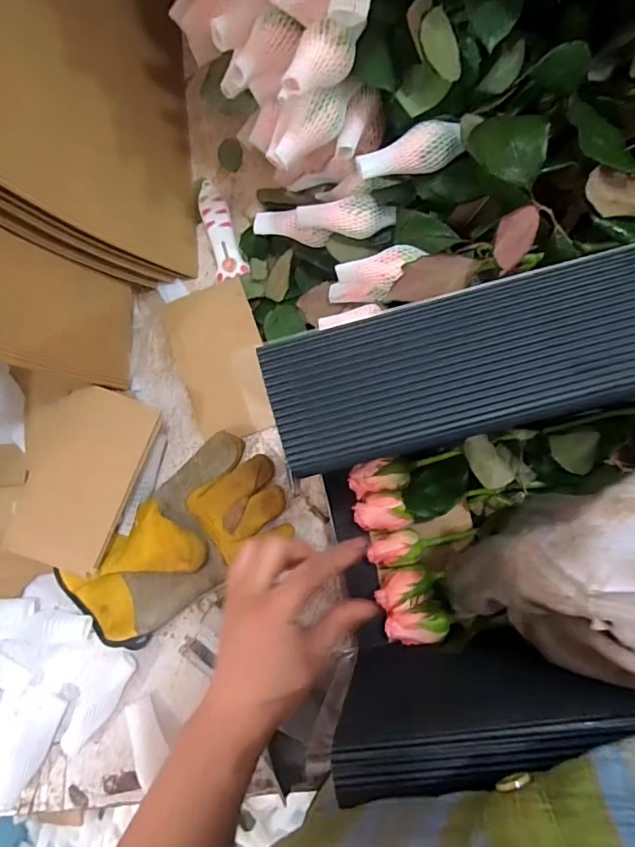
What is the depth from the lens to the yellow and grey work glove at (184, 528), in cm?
39.7
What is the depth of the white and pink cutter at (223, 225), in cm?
44.0
